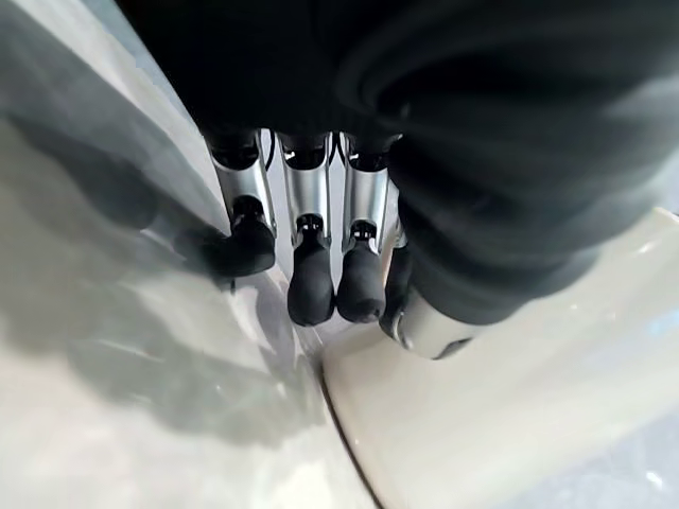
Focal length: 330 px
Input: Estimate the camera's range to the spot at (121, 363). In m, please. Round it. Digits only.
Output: 0.08
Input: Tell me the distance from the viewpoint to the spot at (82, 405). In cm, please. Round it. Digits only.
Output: 7
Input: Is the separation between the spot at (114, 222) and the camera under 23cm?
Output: yes
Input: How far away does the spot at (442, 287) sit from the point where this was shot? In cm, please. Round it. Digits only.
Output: 9
